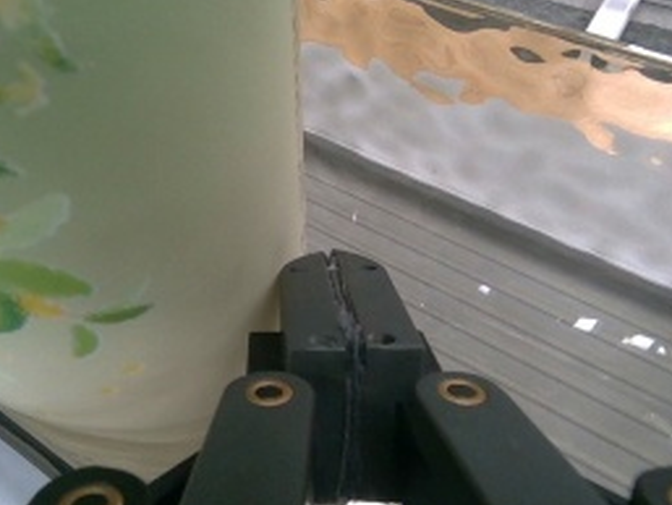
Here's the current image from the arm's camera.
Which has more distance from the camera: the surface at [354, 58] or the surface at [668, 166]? The surface at [354, 58]
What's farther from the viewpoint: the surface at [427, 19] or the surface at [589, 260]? The surface at [589, 260]
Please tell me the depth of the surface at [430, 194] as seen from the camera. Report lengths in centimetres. 21.7 centimetres
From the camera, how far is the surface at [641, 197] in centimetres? 17.9 centimetres
